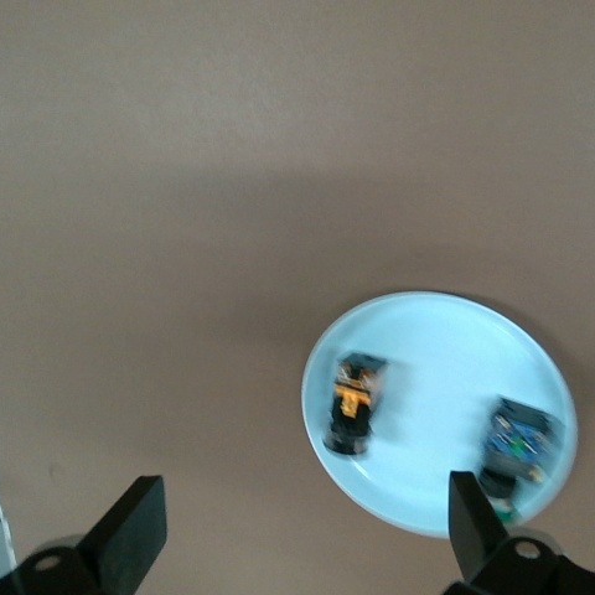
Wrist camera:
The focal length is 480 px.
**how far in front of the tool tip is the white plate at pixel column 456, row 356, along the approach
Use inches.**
Roughly 6.1 inches.

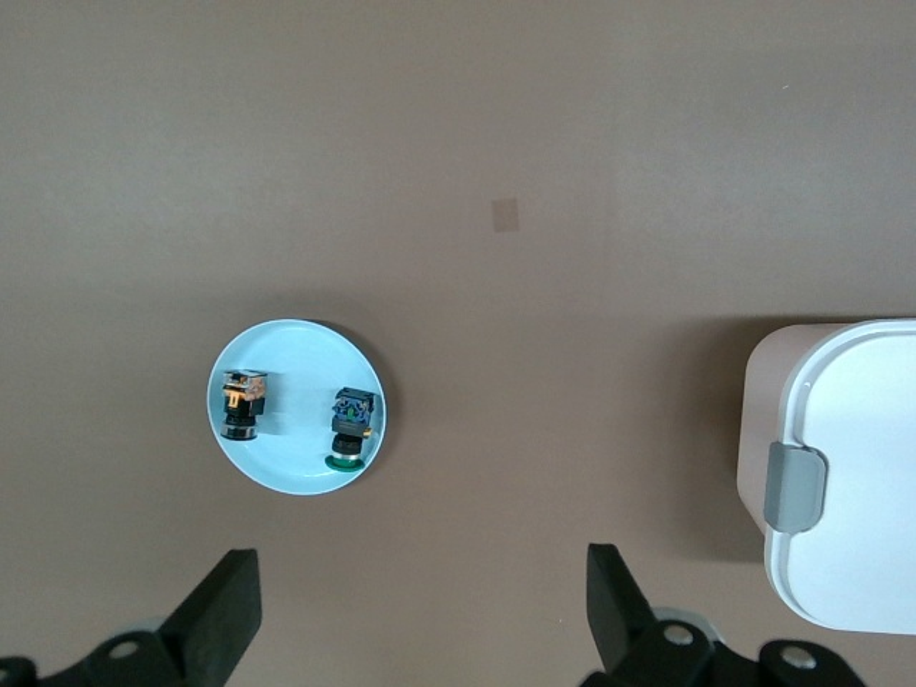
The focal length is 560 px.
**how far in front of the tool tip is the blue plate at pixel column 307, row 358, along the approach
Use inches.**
Roughly 15.4 inches.

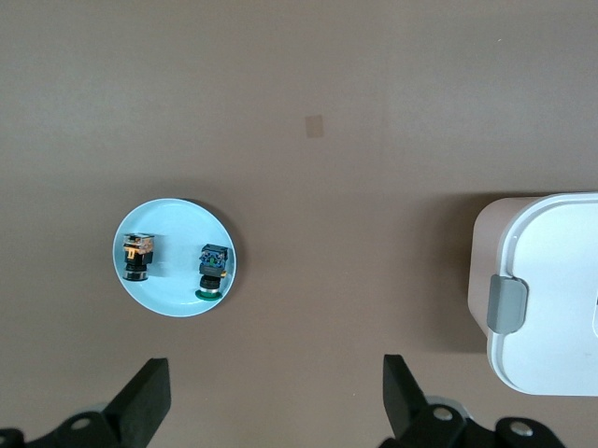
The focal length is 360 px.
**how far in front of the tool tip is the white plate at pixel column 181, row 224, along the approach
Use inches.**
Roughly 14.6 inches.

